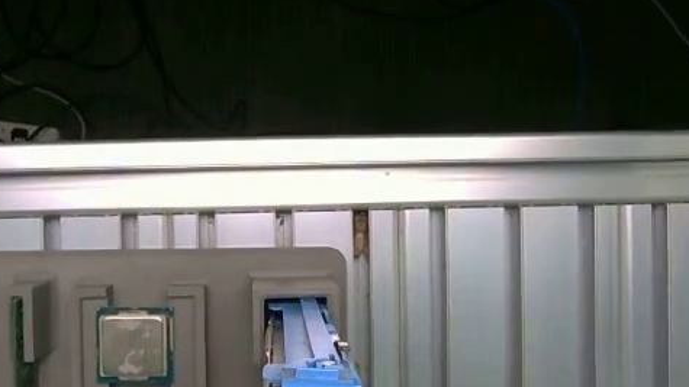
Which is further into the scene, the disk or the processor chip?
Answer: The processor chip
What's the actual width across the processor chip, in cm?
Answer: 3.6 cm
how far away is the grey holder tray from the camera in this shot
Report lengths in cm.
Answer: 28.7 cm
